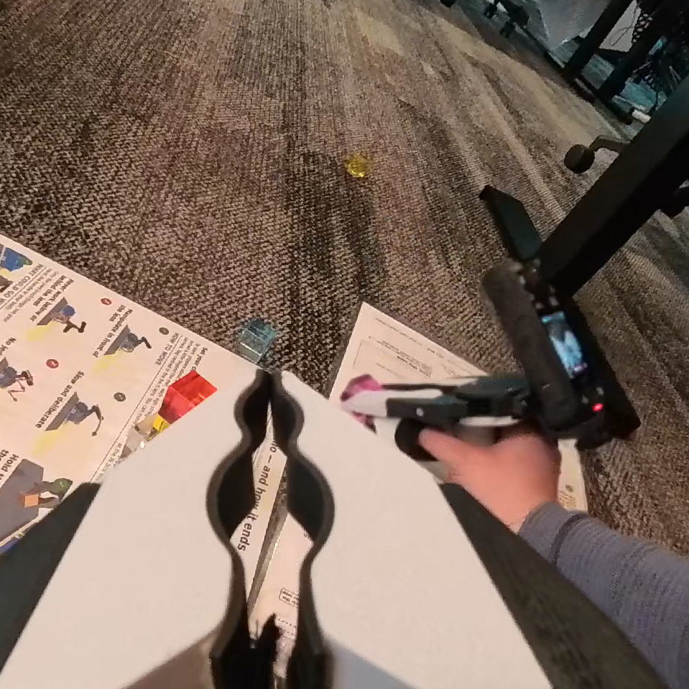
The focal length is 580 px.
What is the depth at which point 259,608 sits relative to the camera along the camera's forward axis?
13.04 inches

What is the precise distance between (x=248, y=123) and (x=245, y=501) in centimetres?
86.4

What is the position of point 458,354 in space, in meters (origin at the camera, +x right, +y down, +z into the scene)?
(0.125, 0.017, 0.688)

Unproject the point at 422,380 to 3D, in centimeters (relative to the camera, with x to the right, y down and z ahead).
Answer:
(7.6, 4.1, 61.0)

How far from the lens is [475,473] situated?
398 mm

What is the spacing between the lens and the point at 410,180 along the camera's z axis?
3.407ft

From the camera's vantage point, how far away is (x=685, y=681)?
292 mm

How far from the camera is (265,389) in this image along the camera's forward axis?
12.8 cm

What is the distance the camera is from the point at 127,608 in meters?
0.067

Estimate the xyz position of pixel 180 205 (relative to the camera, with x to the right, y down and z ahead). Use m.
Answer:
(-0.178, -0.143, 0.630)

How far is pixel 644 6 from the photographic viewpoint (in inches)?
125.53

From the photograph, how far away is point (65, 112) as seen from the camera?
654 mm

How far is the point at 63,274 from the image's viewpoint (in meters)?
0.466
